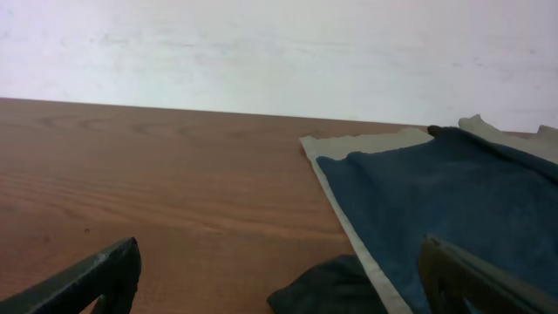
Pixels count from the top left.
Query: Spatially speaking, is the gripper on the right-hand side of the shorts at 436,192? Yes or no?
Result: no
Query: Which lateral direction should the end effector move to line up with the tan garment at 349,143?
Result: right
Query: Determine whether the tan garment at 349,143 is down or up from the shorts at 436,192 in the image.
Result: up
